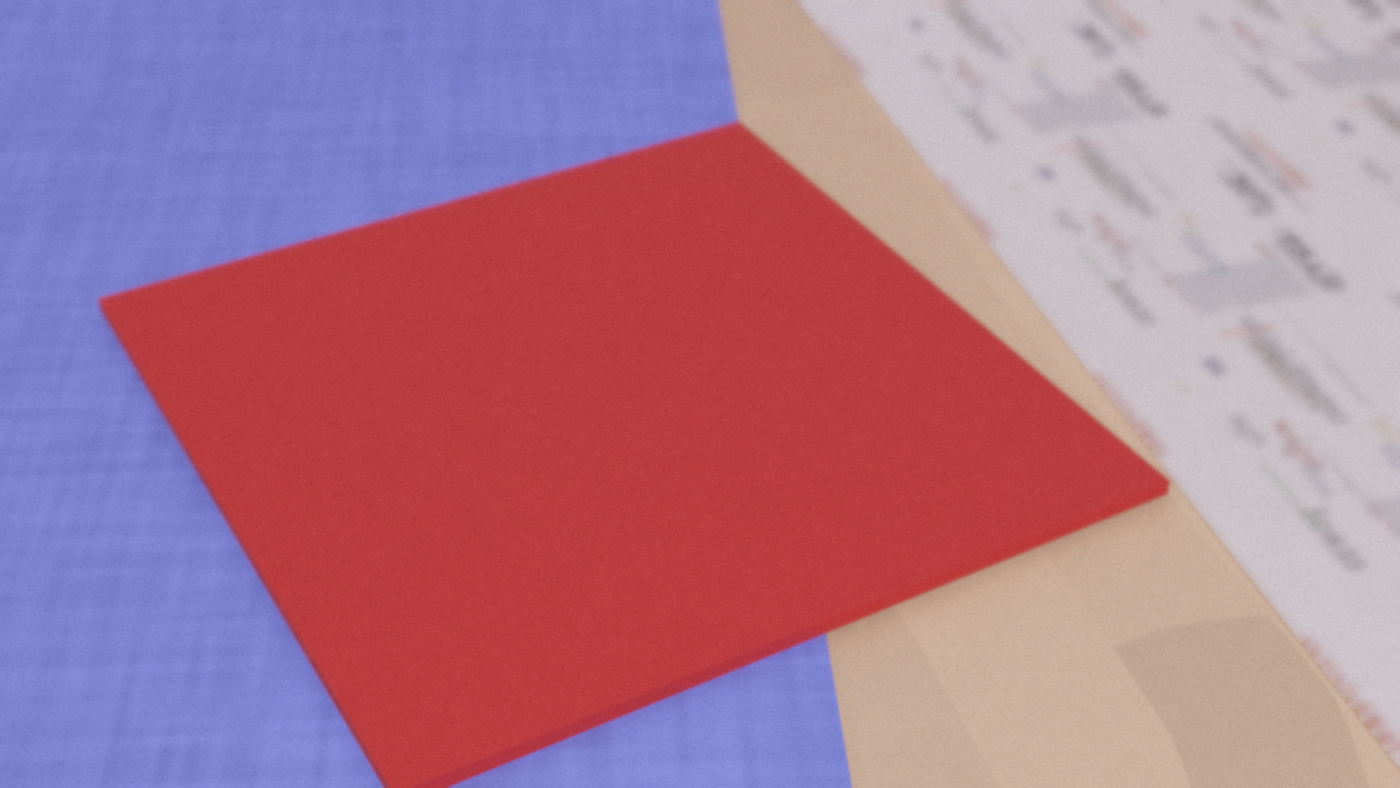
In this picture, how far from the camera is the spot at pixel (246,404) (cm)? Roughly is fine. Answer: About 25 cm.
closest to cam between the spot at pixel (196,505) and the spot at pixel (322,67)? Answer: The spot at pixel (196,505).
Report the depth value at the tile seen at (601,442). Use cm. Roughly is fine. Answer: About 25 cm.
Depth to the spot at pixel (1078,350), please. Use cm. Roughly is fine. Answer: About 151 cm.
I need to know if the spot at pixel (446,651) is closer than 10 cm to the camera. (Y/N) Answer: N.
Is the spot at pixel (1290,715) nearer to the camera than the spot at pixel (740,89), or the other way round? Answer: The spot at pixel (1290,715).
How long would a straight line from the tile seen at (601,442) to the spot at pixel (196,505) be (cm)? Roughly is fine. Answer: About 5 cm.
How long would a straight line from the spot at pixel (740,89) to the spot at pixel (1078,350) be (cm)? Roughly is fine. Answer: About 122 cm.
